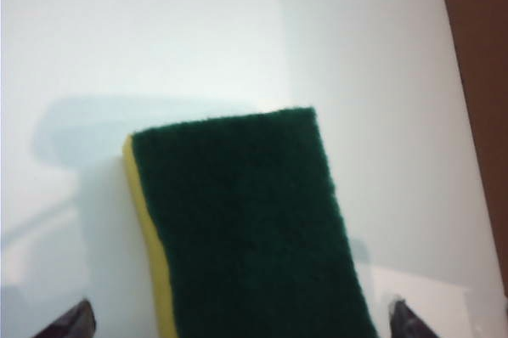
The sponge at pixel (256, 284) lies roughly 0.029 meters from the fingertips.
